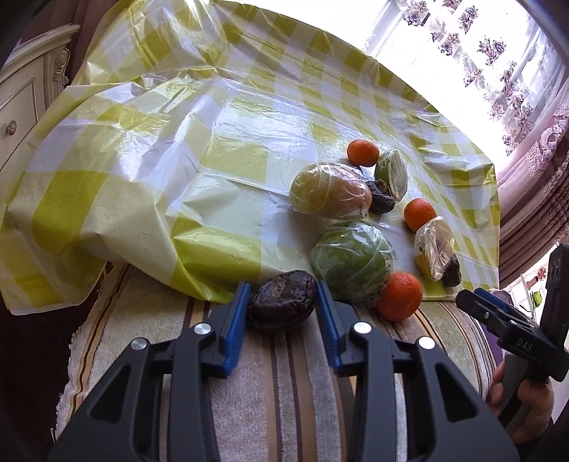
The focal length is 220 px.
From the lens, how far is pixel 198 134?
165mm

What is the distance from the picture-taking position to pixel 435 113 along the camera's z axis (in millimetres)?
548

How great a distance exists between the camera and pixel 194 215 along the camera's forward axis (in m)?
0.129

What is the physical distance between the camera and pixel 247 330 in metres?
0.107

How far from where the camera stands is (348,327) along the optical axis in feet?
0.252

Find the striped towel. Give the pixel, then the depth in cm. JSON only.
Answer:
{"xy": [295, 391], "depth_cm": 8.6}

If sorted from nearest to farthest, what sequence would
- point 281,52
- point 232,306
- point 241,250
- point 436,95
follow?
point 232,306
point 241,250
point 281,52
point 436,95

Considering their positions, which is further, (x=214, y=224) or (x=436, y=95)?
(x=436, y=95)

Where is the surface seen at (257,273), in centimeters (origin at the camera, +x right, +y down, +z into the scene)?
(-1.5, 2.3, 12.8)

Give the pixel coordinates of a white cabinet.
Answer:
(25, 89)

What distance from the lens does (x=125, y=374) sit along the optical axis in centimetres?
4.7

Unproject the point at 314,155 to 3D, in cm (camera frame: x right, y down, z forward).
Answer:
(3.5, -8.9, 23.7)

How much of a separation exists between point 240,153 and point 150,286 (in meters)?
0.135

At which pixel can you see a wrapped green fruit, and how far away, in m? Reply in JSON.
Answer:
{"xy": [350, 263], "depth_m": 0.129}

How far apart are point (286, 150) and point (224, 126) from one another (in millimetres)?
70

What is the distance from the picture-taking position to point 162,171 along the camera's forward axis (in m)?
0.115

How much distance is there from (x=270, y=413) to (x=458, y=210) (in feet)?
1.923

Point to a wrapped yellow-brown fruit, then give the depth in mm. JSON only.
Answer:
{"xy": [329, 190], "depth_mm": 140}

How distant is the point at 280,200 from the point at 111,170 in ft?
0.407

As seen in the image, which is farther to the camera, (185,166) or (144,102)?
(144,102)

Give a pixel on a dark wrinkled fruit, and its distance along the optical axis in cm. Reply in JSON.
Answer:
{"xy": [283, 304], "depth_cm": 10.0}

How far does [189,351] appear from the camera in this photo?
61mm
